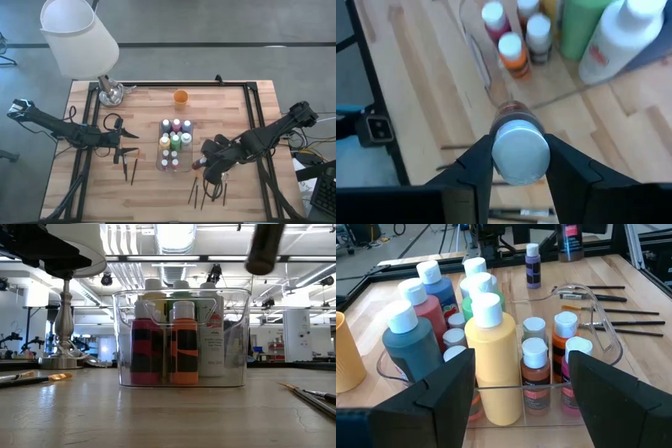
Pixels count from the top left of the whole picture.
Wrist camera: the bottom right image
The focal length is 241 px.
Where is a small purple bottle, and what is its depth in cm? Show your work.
Position in the image: (532, 263)
Edge pixels: (532, 243), (532, 288)
Size in pixels = 288 - 243 = 45 px
Actual size: about 10.1 cm
Distance = focal length * actual size / size in pixels = 241 * 10.1 / 45 = 54.1 cm
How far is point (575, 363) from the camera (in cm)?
9.7
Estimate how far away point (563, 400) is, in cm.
25.6
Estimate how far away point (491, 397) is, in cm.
25.4
